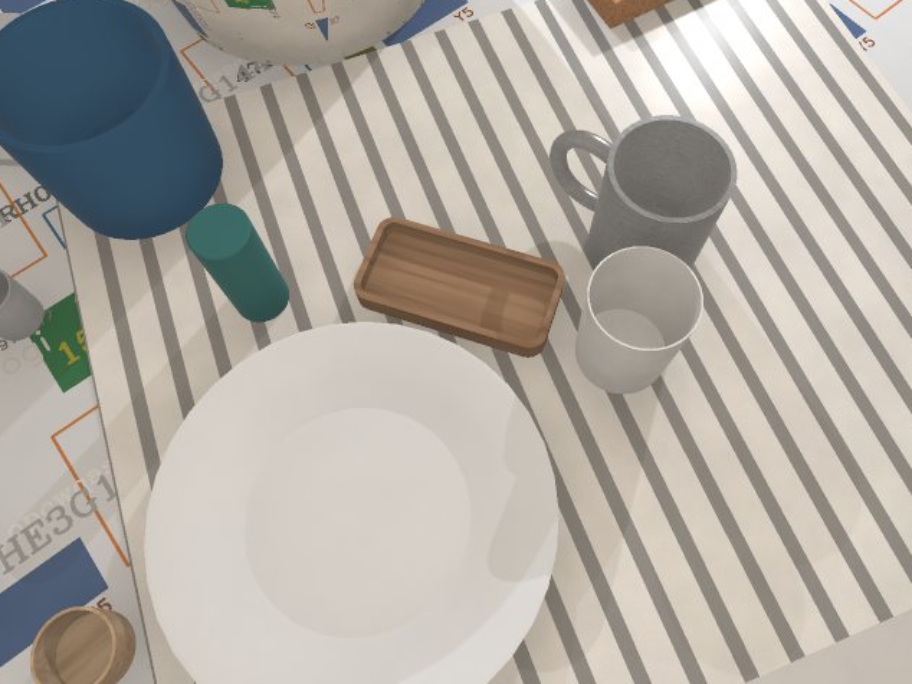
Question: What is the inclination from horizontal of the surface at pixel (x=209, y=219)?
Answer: 0 degrees

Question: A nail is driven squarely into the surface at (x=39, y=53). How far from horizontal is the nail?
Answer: 0 degrees

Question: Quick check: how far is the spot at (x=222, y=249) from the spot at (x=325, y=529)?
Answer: 0.154 m

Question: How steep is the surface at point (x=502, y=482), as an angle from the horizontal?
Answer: 24 degrees

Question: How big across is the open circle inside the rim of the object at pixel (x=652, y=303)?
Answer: 0.054 m

